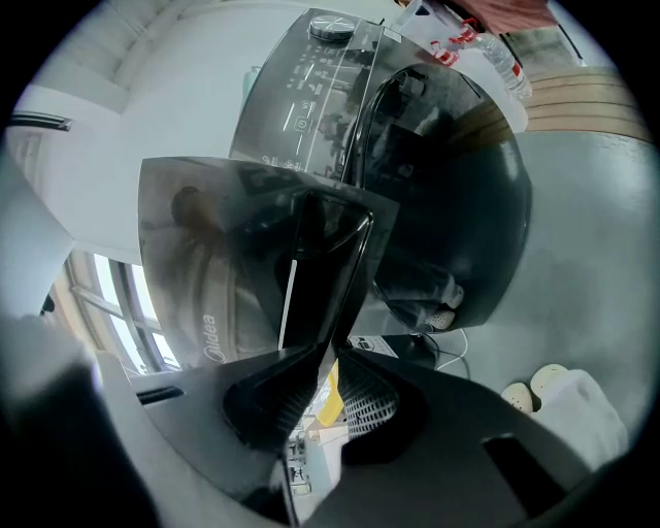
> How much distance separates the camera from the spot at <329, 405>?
41.9 centimeters.
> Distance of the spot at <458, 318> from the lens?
34.3 centimeters.
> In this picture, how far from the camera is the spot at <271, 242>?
10.0 centimeters.
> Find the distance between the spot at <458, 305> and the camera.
34.5 centimeters.
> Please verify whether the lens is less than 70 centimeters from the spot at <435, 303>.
Yes.
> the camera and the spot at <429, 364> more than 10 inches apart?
Yes.
